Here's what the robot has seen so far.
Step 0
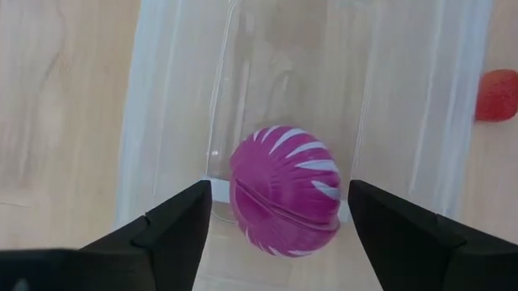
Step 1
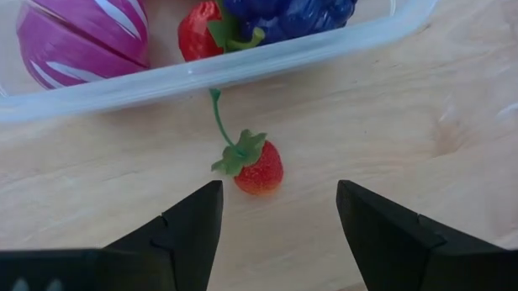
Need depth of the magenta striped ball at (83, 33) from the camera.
94 millimeters
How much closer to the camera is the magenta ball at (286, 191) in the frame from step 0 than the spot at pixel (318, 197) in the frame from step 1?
32 millimeters
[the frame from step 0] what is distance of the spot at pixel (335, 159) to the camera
149 millimeters
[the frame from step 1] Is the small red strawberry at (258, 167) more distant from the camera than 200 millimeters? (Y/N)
N
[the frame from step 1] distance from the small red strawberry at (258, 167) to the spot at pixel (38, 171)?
108 millimeters
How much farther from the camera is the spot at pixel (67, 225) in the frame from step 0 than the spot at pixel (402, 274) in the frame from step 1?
92 millimeters
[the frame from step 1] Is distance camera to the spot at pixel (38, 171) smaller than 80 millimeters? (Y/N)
N
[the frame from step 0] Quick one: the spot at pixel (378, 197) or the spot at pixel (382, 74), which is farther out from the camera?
The spot at pixel (382, 74)
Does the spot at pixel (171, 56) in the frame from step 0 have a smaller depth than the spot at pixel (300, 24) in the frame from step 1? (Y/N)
N
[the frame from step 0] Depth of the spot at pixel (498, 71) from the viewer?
133 millimeters
